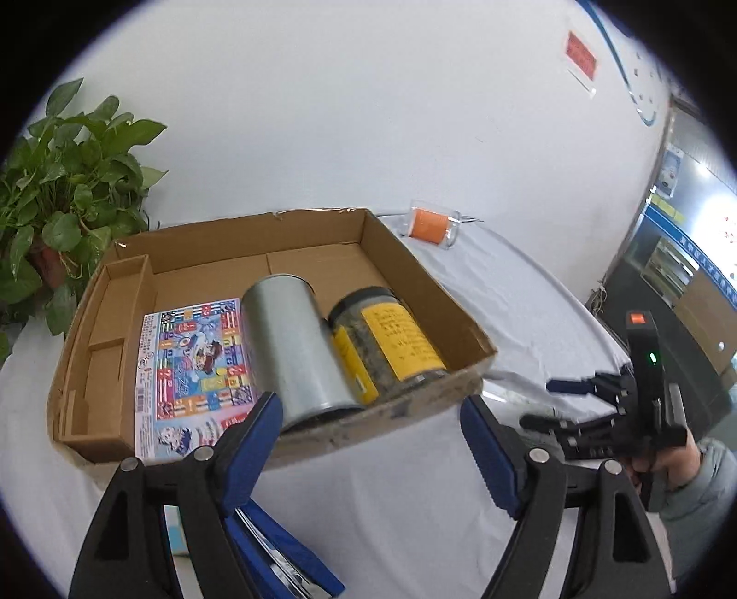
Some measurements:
Query: From the camera, how far is the point at (193, 237)? (in cm)
Result: about 36 cm
Query: Check the photo: how much farther is the point at (547, 290) than the point at (153, 412)? (in cm)
Result: about 37 cm
Query: Is the point at (259, 377) in front of the point at (246, 311), as seen from the camera? Reply YES or NO.
Result: YES
Query: the depth at the point at (408, 391)? (in cm)
Result: about 21 cm
Query: Distance, the point at (547, 290) to the point at (153, 412)? (in cm)
Result: about 70 cm
Query: How far from the camera would you say the point at (225, 402) is? (in cm)
Result: about 21 cm
